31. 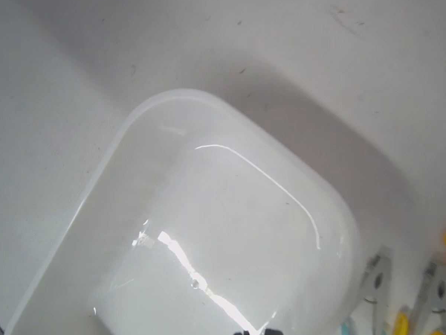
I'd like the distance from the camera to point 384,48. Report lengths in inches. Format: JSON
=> {"value_in": 7.4}
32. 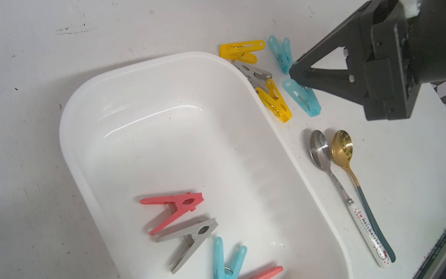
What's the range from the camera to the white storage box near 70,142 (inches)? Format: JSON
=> {"value_in": 7.0}
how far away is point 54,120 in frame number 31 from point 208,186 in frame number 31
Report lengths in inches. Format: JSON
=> {"value_in": 6.5}
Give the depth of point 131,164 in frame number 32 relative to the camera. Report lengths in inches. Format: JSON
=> {"value_in": 9.4}
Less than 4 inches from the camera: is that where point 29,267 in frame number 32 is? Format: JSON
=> {"value": false}
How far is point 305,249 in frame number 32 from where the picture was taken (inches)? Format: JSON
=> {"value_in": 10.3}
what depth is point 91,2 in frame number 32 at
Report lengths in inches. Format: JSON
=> {"value_in": 11.2}
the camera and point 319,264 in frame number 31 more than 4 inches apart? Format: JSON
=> {"value": true}
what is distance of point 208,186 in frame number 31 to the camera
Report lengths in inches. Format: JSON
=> {"value_in": 8.2}
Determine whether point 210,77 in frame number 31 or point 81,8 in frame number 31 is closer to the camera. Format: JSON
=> {"value": "point 210,77 in frame number 31"}
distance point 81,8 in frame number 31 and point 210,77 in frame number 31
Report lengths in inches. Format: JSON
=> {"value_in": 5.6}
